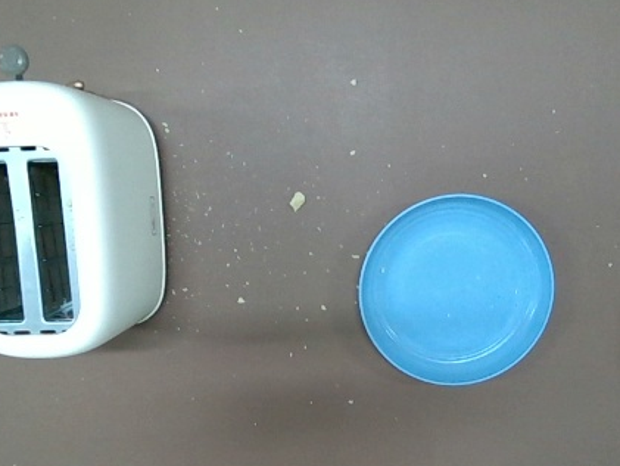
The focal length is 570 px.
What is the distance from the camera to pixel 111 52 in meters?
0.597

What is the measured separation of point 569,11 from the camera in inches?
22.52

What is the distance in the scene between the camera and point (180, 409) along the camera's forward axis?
0.626 meters

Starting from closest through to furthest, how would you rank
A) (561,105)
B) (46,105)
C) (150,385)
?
(46,105)
(561,105)
(150,385)

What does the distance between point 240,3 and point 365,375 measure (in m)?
0.404

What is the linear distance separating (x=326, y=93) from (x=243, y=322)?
0.254 m

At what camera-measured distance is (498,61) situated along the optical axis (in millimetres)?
579

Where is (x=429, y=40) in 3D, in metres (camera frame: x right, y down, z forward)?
(0.118, -0.189, 0.581)

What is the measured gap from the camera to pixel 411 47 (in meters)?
0.582

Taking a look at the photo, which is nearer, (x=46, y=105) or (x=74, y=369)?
(x=46, y=105)

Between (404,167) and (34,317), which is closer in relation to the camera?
(34,317)

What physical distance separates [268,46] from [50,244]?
0.934 feet

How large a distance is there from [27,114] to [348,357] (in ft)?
1.251

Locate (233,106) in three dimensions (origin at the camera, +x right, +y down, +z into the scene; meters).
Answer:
(-0.078, -0.127, 0.595)

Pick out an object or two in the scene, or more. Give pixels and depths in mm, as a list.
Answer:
- blue plate (457, 288): 594 mm
- white toaster (52, 216): 484 mm

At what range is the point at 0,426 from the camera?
638 mm

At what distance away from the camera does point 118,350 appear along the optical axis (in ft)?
2.044

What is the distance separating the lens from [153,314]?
61.8cm
